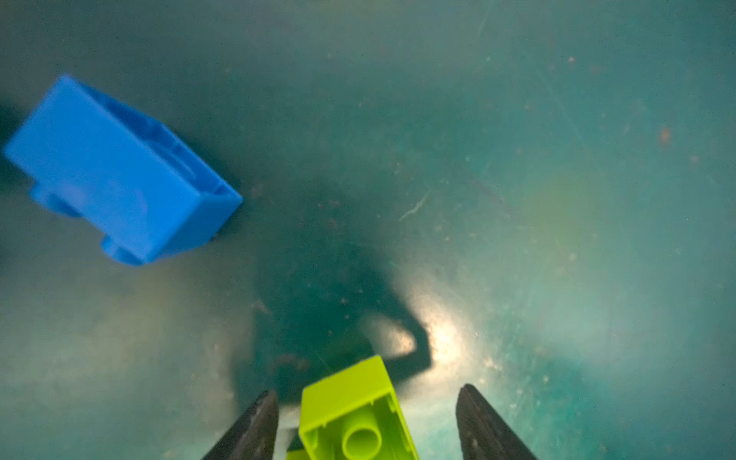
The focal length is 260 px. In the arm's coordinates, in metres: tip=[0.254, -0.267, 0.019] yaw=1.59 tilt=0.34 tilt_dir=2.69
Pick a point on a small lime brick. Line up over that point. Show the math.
Small lime brick: pixel (355, 414)
Spot straight below the gripper: (361, 397)
Error right in the picture ≈ -0.003 m
Error up in the picture ≈ -0.001 m
Picture right, in the arm's axes = (cos(yaw), sin(yaw)) = (cos(1.59), sin(1.59)) = (-0.019, 1.000)
Picture up, in the arm's axes = (-sin(yaw), cos(yaw)) = (-1.000, -0.019)
Move = error right · picture right + error up · picture up = -0.003 · (-0.019, 1.000) + (-0.001) · (-1.000, -0.019) = (0.001, -0.003) m
Goal = tip + move = (0.254, -0.267) + (0.001, -0.003) = (0.255, -0.270) m
Length of the move = √(0.001² + (-0.003)²) = 0.003 m
Already lined up (within 0.02 m)? 0.003 < 0.02, so yes
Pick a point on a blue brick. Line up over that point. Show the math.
Blue brick: pixel (119, 175)
Spot straight below the gripper: (361, 397)
Error right in the picture ≈ -0.057 m
Error up in the picture ≈ 0.071 m
Picture right, in the arm's axes = (cos(yaw), sin(yaw)) = (cos(1.59), sin(1.59)) = (-0.019, 1.000)
Picture up, in the arm's axes = (-sin(yaw), cos(yaw)) = (-1.000, -0.019)
Move = error right · picture right + error up · picture up = -0.057 · (-0.019, 1.000) + 0.071 · (-1.000, -0.019) = (-0.070, -0.058) m
Goal = tip + move = (0.254, -0.267) + (-0.070, -0.058) = (0.184, -0.325) m
Length of the move = √((-0.070)² + (-0.058)²) = 0.091 m
Already lined up (within 0.02 m)? 0.091 ≥ 0.02, so no
